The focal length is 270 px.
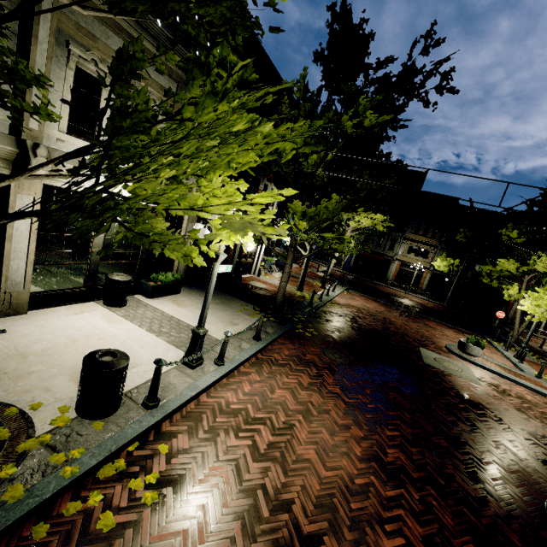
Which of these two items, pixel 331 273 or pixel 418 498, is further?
pixel 331 273

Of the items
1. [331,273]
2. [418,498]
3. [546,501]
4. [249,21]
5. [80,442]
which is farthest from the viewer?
[331,273]

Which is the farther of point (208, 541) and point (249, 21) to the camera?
point (249, 21)

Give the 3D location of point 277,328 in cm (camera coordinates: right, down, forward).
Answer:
(14, 195, 968)

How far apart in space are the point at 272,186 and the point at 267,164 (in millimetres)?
6442

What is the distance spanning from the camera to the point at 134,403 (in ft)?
15.1

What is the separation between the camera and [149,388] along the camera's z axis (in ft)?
15.1

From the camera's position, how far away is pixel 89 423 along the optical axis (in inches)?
158

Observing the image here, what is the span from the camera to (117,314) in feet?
24.3

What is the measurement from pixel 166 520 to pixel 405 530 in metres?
3.34

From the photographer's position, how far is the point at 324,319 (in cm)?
1284

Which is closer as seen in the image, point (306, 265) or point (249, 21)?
point (249, 21)

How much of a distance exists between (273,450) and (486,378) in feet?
36.0

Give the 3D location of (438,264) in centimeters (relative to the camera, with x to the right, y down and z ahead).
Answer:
(1808, -98, 2991)

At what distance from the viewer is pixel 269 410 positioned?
5.61 metres

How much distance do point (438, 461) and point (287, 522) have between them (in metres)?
3.73

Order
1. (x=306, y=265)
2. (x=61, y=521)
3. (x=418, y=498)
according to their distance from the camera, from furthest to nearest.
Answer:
(x=306, y=265)
(x=418, y=498)
(x=61, y=521)

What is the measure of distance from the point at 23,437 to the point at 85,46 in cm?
731

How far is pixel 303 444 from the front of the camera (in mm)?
4973

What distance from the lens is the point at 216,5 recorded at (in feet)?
7.34

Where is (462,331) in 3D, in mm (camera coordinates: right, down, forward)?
(13379, 4077, 19328)

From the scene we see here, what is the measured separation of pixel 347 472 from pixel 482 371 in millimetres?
10697

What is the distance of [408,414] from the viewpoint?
22.8ft
